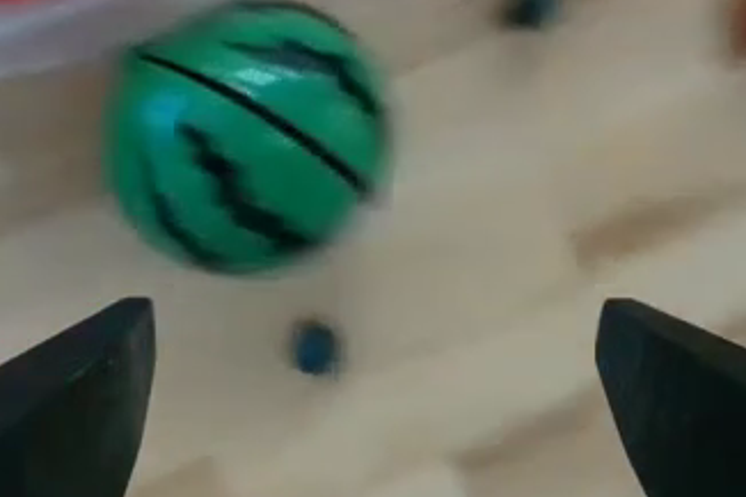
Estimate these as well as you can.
Input: If paint floods the photo upward from the bottom, does the striped green melon ball at (248, 133) stay clear of it longer than the tiny dark berry at (314, 346)?
Output: yes
Input: To spot the striped green melon ball at (248, 133) near the beginning of an edge-to-edge sweep of the photo, should the sweep begin at the right or left edge?
Output: left
Input: The striped green melon ball at (248, 133) would end up on which side, left or right, if the picture were turned through 180°?
Output: right
